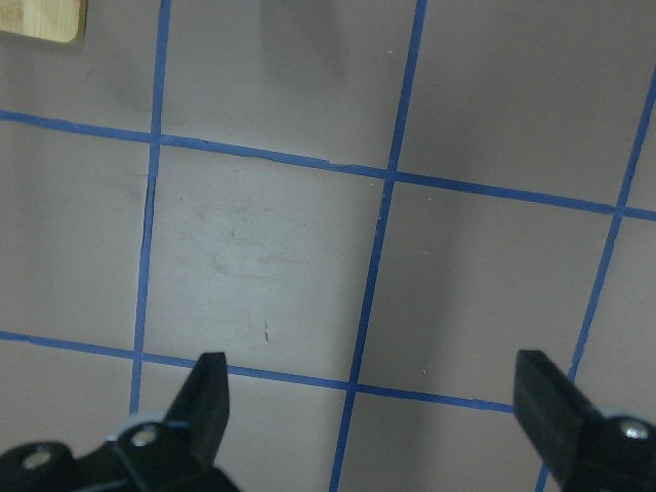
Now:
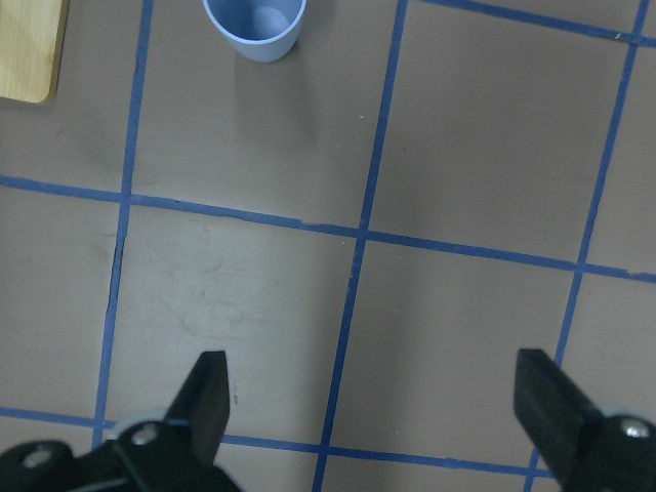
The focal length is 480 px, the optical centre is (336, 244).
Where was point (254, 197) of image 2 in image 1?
[282, 137]
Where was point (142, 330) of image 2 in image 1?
[176, 269]
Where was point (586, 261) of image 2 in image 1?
[626, 205]
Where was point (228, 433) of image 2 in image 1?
[258, 368]
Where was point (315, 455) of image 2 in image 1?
[343, 391]
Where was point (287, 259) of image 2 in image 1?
[315, 200]
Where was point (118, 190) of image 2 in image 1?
[148, 130]
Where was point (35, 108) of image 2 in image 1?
[65, 47]
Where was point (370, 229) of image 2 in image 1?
[399, 169]
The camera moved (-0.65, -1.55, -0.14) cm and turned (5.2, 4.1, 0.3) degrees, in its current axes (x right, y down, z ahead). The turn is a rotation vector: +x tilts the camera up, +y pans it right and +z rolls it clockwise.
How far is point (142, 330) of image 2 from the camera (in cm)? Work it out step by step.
Match in image 1: (176, 269)
Lens distortion: small
With the camera's turn undone = (176, 269) rotated by (-5.2, -4.1, -0.3) degrees = (135, 315)
Disparity in y = 315 - 330 = -15 px
Pixels from centre = 315 - 244 = 71 px
Depth = (focal length * move down - pixels from centre * move ahead) / disparity = (480 * (-1.55) - 71 * (-0.14)) / (-15) = (-744 - (-9.94)) / (-15) = -734.06 / (-15) = 48.9 cm
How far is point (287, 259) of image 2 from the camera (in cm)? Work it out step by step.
Match in image 1: (315, 200)
Lens distortion: small
With the camera's turn undone = (315, 200) rotated by (-5.2, -4.1, -0.3) degrees = (280, 244)
Disparity in y = 244 - 259 = -15 px
Pixels from centre = 244 - 244 = 0 px
Depth = (focal length * move down - pixels from centre * move ahead) / disparity = (480 * (-1.55) - 0 * (-0.14)) / (-15) = (-744 - 0) / (-15) = -744 / (-15) = 49.6 cm
